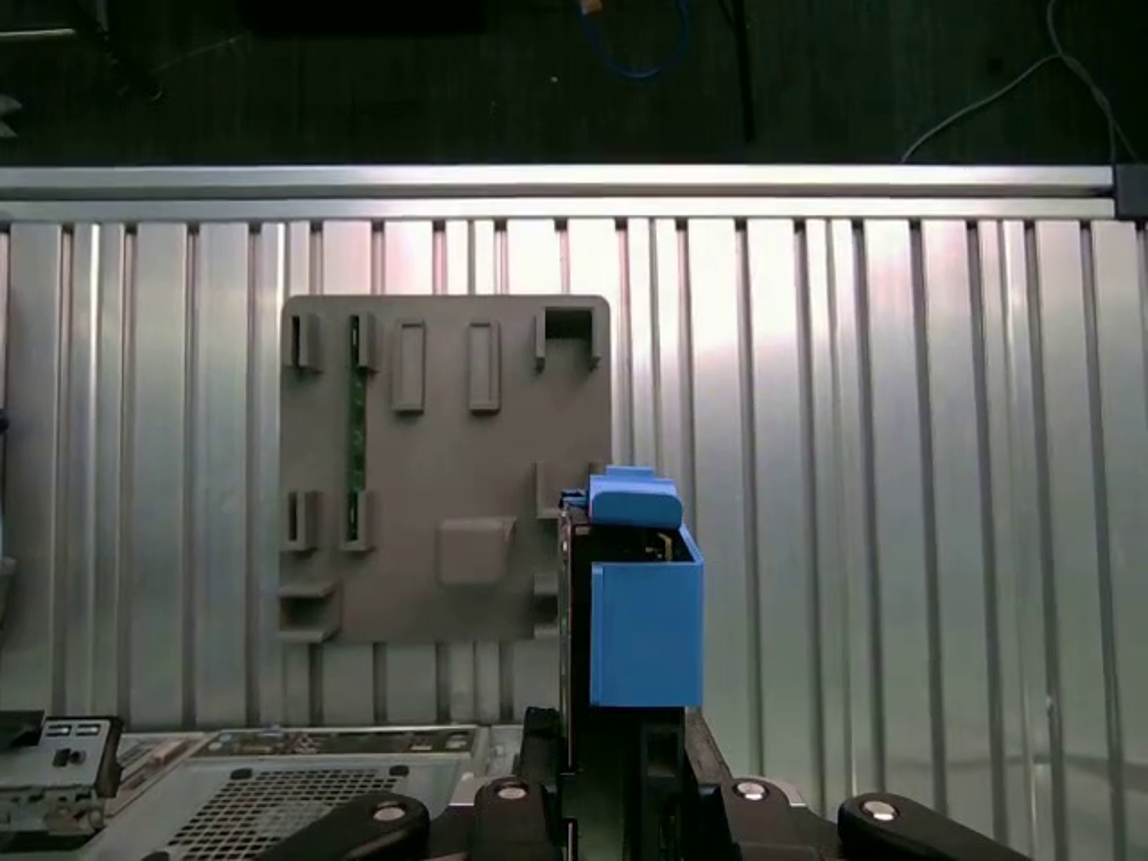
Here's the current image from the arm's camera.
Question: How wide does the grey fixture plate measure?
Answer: 7.6 inches.

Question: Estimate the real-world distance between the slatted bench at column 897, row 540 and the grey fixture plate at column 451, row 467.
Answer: 11.5 inches.

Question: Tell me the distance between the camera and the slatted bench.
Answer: 18.1 inches.

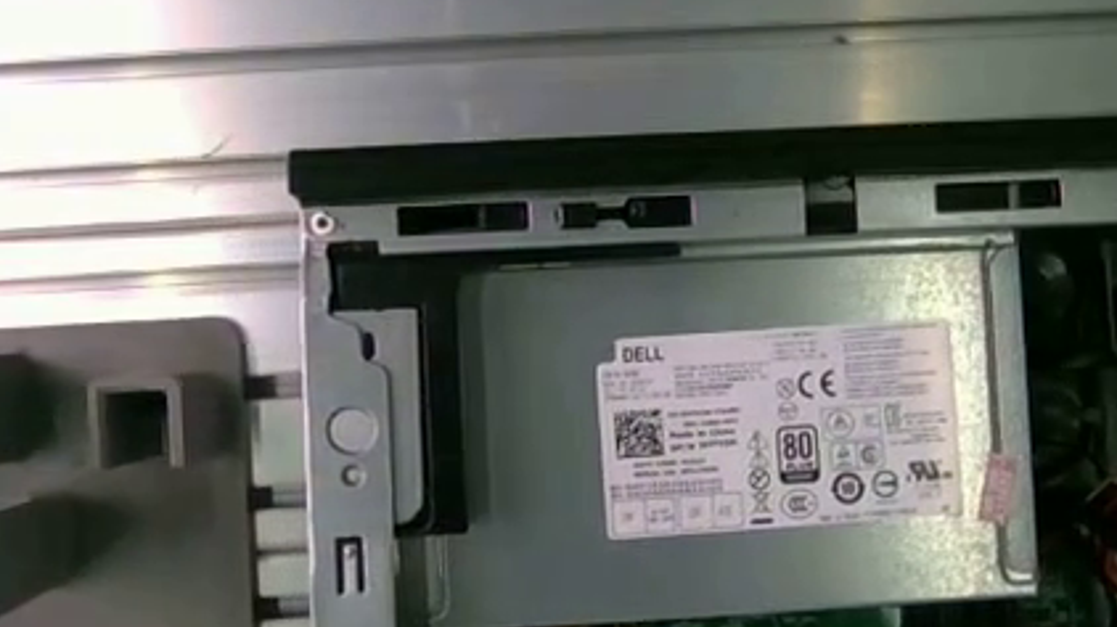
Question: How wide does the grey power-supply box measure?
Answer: 3.0 inches.

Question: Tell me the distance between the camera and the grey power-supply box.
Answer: 8.8 inches.

